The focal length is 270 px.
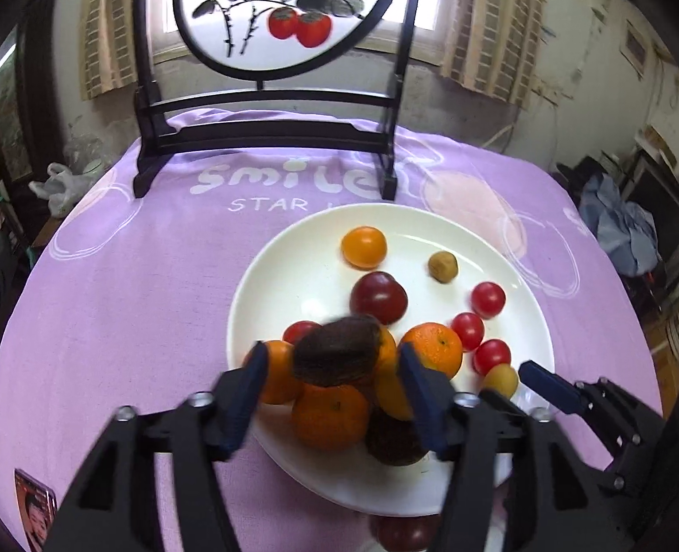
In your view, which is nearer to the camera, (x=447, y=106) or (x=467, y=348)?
(x=467, y=348)

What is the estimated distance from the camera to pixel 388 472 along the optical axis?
135 millimetres

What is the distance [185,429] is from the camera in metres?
0.06

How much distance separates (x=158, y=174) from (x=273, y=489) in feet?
1.37

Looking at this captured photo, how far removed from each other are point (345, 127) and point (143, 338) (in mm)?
334

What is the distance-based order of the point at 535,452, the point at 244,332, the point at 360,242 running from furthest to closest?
the point at 360,242, the point at 244,332, the point at 535,452

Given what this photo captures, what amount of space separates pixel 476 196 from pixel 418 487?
355 millimetres

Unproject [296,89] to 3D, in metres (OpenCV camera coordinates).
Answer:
(-0.051, -0.230, 0.276)

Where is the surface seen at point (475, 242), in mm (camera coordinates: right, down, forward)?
(136, -34, 247)

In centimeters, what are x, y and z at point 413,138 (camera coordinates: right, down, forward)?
(13.2, -24.6, 43.0)

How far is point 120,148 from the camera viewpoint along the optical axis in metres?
0.79

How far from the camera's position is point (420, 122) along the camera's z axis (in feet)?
2.88

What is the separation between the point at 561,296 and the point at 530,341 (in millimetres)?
125

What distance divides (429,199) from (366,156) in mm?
119

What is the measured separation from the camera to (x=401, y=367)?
108 mm

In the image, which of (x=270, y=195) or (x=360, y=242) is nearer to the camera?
(x=360, y=242)

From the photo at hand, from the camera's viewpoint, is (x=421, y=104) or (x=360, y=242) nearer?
(x=360, y=242)

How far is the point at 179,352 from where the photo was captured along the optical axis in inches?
6.88

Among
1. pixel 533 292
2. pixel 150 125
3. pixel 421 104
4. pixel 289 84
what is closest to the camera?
pixel 533 292

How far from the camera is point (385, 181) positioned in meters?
0.32

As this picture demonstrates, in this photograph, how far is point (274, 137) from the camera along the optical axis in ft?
1.07

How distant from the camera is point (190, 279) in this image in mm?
214
